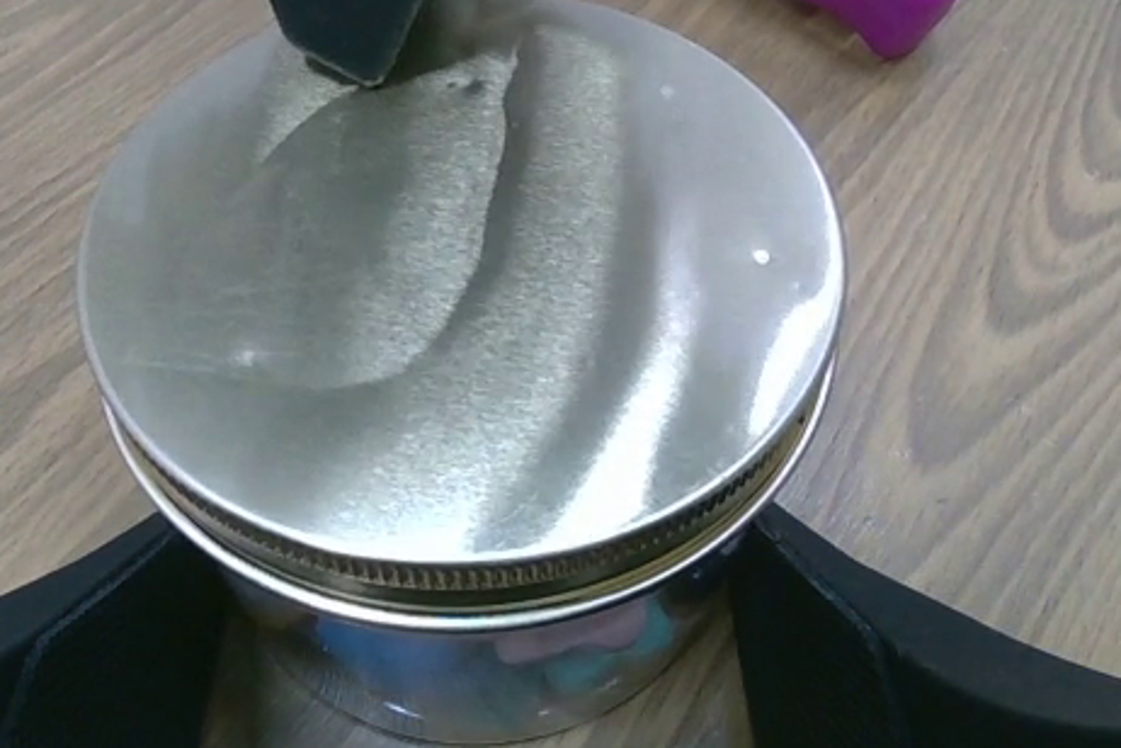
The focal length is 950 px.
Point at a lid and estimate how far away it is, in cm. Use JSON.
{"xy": [457, 341], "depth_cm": 9.2}
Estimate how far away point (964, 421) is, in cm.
16.7
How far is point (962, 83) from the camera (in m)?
0.214
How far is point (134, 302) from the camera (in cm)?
9.5
